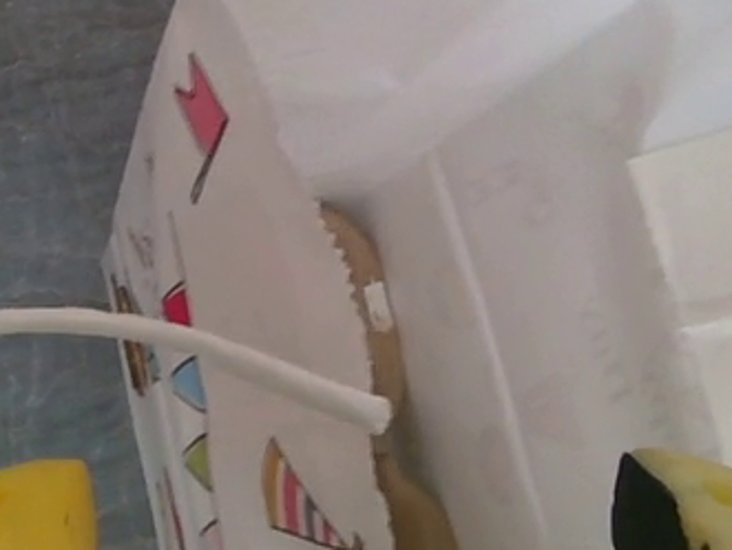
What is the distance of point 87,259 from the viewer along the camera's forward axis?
1.197 ft

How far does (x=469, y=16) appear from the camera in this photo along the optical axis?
0.469 feet

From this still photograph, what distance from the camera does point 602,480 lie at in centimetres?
15.6

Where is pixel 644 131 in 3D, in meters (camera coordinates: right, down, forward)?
(0.049, -0.025, 0.152)

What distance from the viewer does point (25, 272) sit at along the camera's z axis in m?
0.356

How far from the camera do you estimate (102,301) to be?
0.365 metres

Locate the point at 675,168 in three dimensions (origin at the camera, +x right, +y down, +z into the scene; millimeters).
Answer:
(54, -19, 151)

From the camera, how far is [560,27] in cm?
14.9

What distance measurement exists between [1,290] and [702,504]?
0.326 metres

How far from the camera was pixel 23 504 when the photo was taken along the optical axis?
0.081m

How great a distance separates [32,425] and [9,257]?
6.8 centimetres

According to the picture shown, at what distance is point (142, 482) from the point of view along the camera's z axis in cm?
36.1

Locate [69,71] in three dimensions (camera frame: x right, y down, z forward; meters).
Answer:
(-0.131, -0.090, 0.373)

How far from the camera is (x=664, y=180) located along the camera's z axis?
151mm
